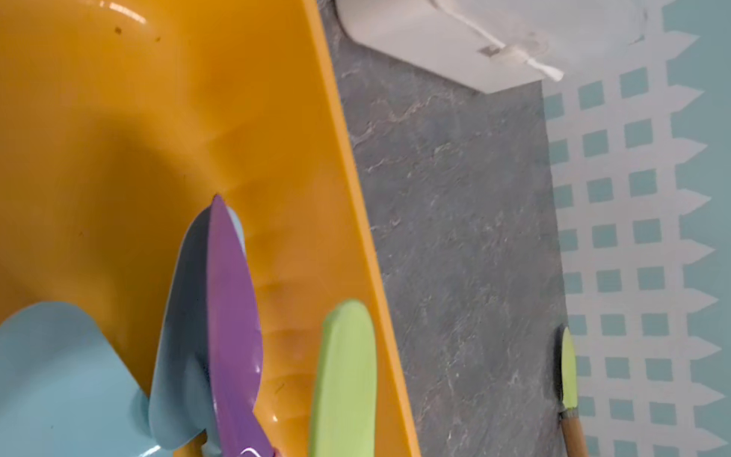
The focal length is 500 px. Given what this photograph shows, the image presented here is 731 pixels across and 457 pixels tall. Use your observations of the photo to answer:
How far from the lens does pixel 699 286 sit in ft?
2.322

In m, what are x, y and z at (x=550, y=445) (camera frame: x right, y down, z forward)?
(0.220, 0.248, 0.612)

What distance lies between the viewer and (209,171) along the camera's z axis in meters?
0.226

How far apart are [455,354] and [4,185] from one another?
1.165 ft

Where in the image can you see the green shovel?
[344,403]

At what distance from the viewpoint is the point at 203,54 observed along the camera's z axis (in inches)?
8.65

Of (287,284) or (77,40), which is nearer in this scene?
(77,40)

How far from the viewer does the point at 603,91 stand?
2.477ft

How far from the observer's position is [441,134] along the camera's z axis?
45.3cm

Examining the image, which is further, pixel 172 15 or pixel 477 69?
pixel 477 69

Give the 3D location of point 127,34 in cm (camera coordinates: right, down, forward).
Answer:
(-9.7, -7.2, 20.3)

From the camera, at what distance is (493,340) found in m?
0.500

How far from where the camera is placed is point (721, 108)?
2.260ft

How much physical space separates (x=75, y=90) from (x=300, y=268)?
0.111 m

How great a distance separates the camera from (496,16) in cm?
34.4

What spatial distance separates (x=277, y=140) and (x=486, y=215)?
33.9 centimetres

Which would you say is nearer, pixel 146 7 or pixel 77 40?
pixel 77 40

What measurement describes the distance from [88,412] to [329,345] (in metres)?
0.109
